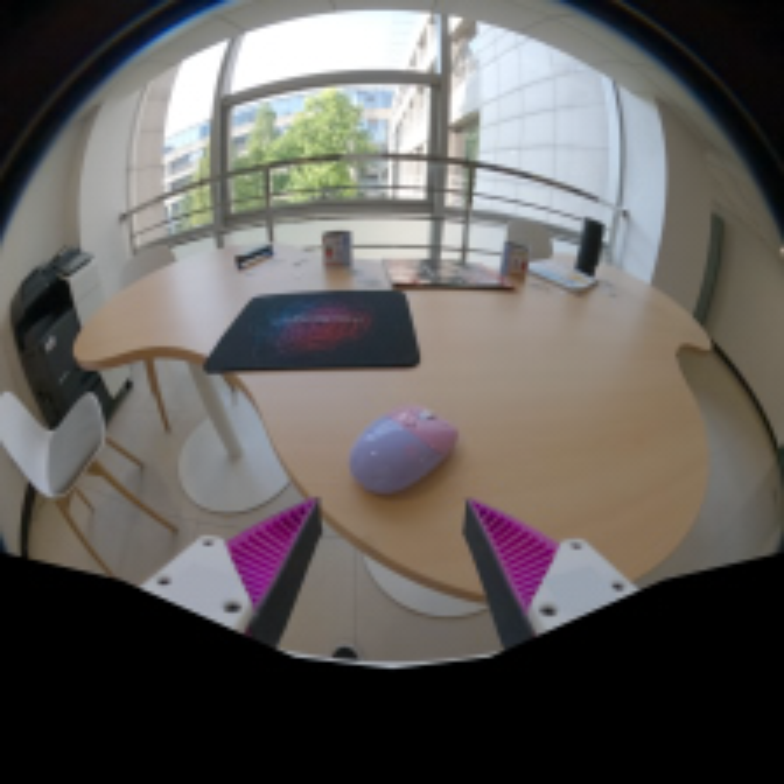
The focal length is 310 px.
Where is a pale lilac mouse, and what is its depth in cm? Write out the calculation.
Position in the image: (400, 446)
Endpoints: (364, 486), (433, 417)
Size in pixels = √((433 − 364)² + (486 − 417)²) = 98 px
Physical size ≈ 8.1 cm
Depth = focal length × physical size / size in pixels = 310 × 8.1 / 98 = 25.6 cm
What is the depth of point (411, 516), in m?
0.23
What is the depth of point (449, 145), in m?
1.43
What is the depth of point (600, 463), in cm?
26.0
